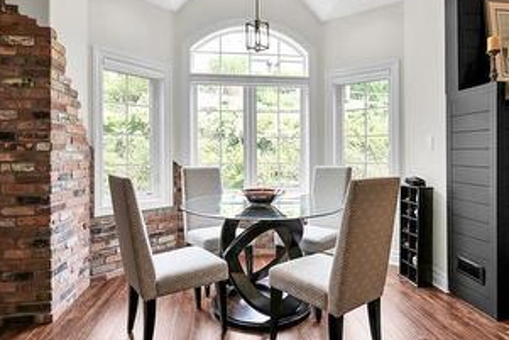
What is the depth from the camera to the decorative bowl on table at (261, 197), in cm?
272.5
